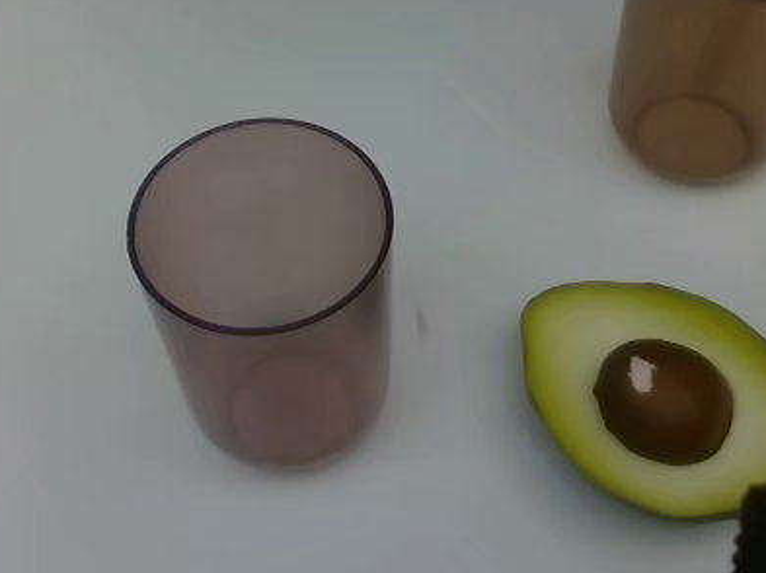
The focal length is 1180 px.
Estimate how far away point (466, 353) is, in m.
0.405
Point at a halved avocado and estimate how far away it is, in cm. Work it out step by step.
Pixel: (667, 394)
Edges: (664, 289), (664, 515)
Size in pixels = 515 - 289 = 226 px
Physical size ≈ 7.1 cm
Depth = focal length × physical size / size in pixels = 1180 × 7.1 / 226 = 37.1 cm
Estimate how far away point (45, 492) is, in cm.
38.4
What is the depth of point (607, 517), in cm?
36.8
